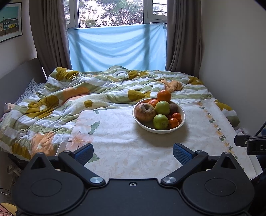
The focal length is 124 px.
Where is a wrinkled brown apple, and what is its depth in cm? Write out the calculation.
Location: (145, 112)
Edge pixels: (139, 121), (149, 103)
Apparent size = √((149 - 139)² + (121 - 103)²) = 21 px
True size ≈ 7.0 cm
Depth = focal length × true size / apparent size = 124 × 7.0 / 21 = 41.3 cm
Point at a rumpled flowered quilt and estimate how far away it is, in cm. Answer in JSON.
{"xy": [83, 96], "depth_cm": 86.1}
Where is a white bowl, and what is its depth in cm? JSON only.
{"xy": [182, 122], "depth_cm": 39.8}
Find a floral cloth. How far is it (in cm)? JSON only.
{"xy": [124, 146], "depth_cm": 36.7}
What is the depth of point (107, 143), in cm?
37.4
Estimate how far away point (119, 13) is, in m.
1.13
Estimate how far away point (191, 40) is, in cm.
115.8
